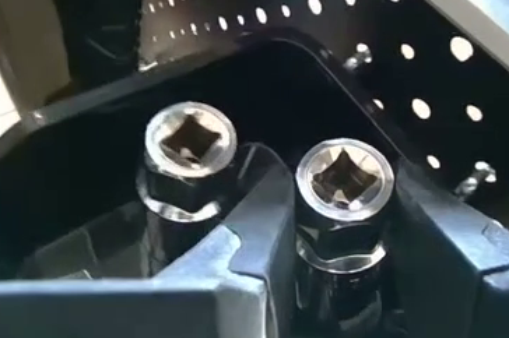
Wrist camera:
For someone facing the lens head-on, which arm, right or left, would have to reach across their body to touch the black bin at column 27, row 176?
left

Suppose the photo fades out column by column, beginning on the right. Is the black bin at column 27, row 176 gone before the middle of the picture?
no

